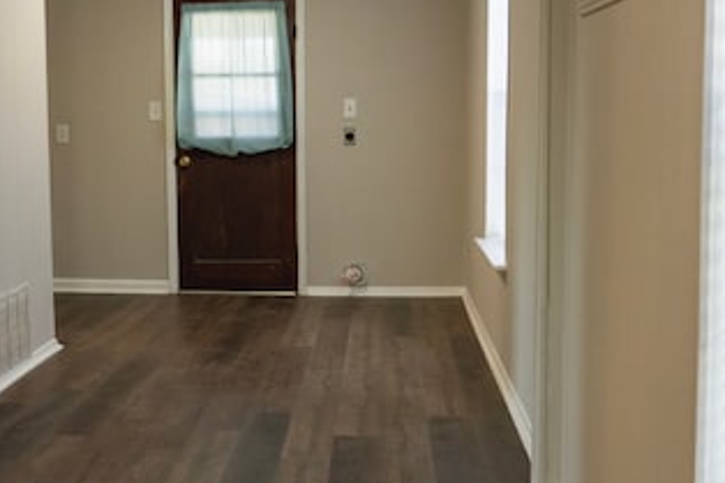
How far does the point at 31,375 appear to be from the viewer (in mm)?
4321

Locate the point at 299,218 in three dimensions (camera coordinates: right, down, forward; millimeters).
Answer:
(-445, -163, 6301)

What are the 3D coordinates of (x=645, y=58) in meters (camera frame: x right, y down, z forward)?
(0.58, -0.38, 1.89)

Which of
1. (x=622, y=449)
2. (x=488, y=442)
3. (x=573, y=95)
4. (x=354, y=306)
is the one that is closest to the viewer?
(x=622, y=449)

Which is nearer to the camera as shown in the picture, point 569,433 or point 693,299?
point 693,299

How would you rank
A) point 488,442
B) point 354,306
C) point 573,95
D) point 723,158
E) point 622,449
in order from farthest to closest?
1. point 354,306
2. point 488,442
3. point 573,95
4. point 622,449
5. point 723,158

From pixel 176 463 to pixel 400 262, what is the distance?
3225 millimetres

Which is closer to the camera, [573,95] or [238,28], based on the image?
[573,95]

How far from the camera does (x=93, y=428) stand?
3624mm

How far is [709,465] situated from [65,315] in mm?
4751

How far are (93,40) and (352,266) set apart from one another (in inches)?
94.1

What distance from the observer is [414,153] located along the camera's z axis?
622cm

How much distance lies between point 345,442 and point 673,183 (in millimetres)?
2124

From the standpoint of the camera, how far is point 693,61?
5.14ft

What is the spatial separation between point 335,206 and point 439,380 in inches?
85.6

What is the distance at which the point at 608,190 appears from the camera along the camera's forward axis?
2.25m

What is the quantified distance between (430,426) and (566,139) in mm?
1481

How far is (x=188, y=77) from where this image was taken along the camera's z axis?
6.18 m

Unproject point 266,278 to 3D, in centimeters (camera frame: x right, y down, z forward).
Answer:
(-68, 26, 638)

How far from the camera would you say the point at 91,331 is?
17.1 feet

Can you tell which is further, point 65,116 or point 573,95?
point 65,116

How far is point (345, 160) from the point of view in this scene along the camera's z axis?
624cm

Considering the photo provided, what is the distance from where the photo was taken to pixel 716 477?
5.17 ft
